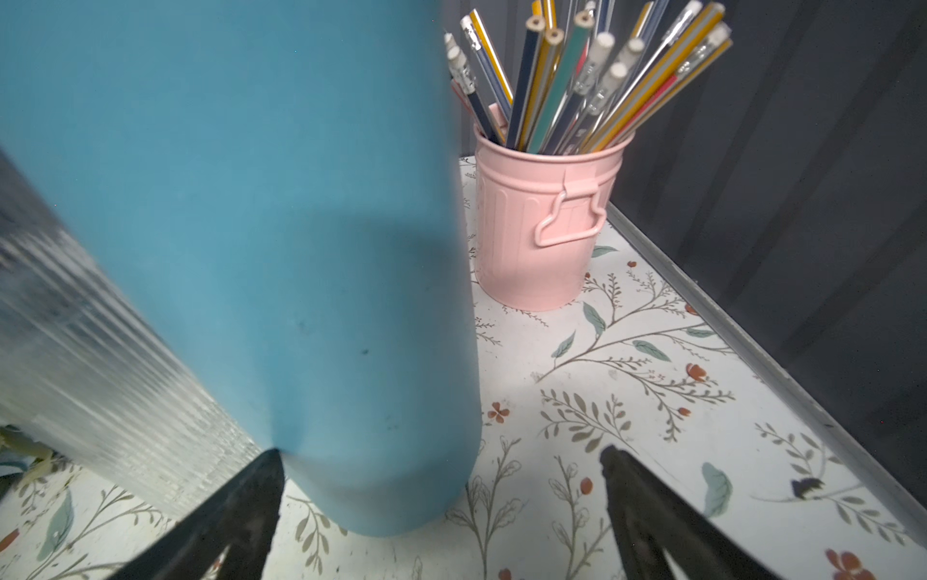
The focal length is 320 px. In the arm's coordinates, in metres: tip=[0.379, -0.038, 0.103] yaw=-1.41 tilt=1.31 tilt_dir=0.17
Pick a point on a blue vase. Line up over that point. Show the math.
Blue vase: pixel (260, 240)
Where the gripper would land: (458, 549)
Error right in the picture ≈ -0.028 m
Error up in the picture ≈ 0.004 m
Picture right, in the arm's axes = (cos(yaw), sin(yaw)) = (cos(-1.41), sin(-1.41)) = (0.160, -0.987)
Picture up, in the arm's axes = (-sin(yaw), cos(yaw)) = (0.987, 0.160)
Move = error right × picture right + error up × picture up = -0.028 × (0.160, -0.987) + 0.004 × (0.987, 0.160) = (-0.001, 0.028) m
Target = tip + move = (0.379, -0.038) + (-0.001, 0.028) = (0.378, -0.010) m
Length of the move = √((-0.001)² + 0.028²) = 0.028 m
Already lined up (within 0.02 m)? 0.028 ≥ 0.02, so no
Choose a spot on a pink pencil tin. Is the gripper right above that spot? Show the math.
Pink pencil tin: pixel (544, 221)
Where the gripper would land: (458, 549)
Error right in the picture ≈ 0.054 m
Error up in the picture ≈ 0.127 m
Picture right, in the arm's axes = (cos(yaw), sin(yaw)) = (cos(-1.41), sin(-1.41)) = (0.160, -0.987)
Picture up, in the arm's axes = (-sin(yaw), cos(yaw)) = (0.987, 0.160)
Move = error right × picture right + error up × picture up = 0.054 × (0.160, -0.987) + 0.127 × (0.987, 0.160) = (0.134, -0.033) m
Target = tip + move = (0.379, -0.038) + (0.134, -0.033) = (0.513, -0.071) m
Length of the move = √(0.134² + (-0.033)²) = 0.138 m
Lined up (within 0.02 m)? 0.138 ≥ 0.02, so no
